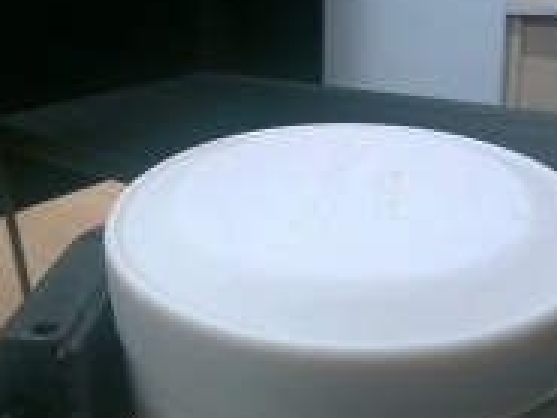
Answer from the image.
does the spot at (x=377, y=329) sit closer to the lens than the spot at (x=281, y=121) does Yes.
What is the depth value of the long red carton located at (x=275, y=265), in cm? Can't see any long red carton.
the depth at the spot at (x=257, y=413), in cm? 5.2
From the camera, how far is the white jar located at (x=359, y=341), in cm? 4.8
